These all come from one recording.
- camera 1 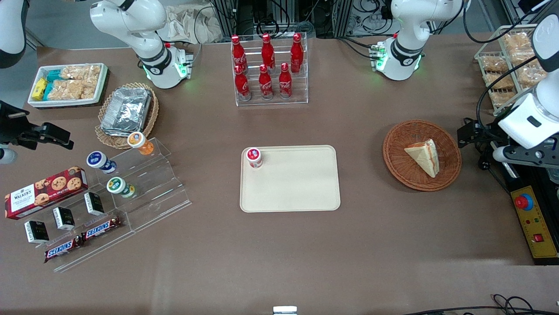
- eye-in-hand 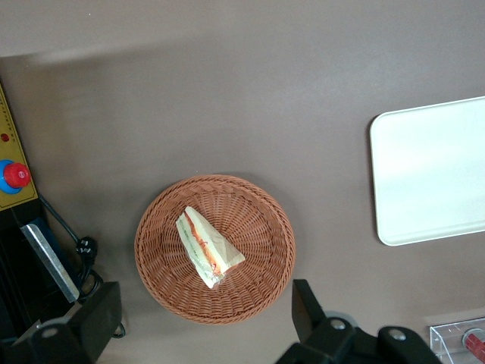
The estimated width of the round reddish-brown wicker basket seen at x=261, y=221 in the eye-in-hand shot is 29.2 centimeters.
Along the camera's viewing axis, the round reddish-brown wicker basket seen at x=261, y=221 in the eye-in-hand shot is 56.9 centimeters out.
